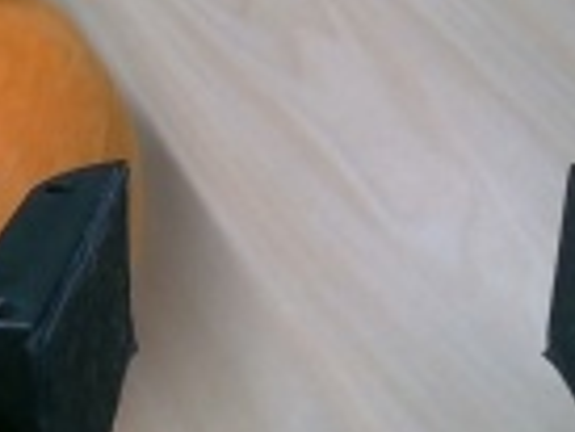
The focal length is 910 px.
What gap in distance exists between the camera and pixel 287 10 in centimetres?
34.2

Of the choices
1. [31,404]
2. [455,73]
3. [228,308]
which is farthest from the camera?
[455,73]

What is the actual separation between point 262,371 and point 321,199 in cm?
6.1

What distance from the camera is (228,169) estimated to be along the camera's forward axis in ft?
0.967

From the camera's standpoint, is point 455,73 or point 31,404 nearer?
point 31,404

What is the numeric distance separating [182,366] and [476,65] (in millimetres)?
148

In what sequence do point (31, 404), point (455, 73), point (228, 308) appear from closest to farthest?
point (31, 404) < point (228, 308) < point (455, 73)

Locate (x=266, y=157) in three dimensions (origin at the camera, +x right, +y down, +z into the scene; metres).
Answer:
(-0.007, -0.019, 0.296)

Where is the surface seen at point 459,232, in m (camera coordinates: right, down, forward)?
(0.051, 0.005, 0.273)

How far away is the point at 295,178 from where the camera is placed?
29.0 cm

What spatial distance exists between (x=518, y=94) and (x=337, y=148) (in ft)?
0.212

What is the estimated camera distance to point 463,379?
0.243 m

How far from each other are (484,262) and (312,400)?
0.066 metres

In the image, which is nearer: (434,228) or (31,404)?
(31,404)

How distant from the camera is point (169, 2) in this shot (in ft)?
1.151

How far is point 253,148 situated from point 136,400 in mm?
94

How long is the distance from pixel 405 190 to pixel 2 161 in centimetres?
13.9

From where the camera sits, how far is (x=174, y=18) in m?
0.345

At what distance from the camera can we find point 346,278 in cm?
26.5

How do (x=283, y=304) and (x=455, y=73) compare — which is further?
(x=455, y=73)

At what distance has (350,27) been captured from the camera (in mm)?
334

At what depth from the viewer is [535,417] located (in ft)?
0.772

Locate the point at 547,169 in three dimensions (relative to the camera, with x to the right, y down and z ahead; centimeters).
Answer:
(8.1, -1.5, 28.6)
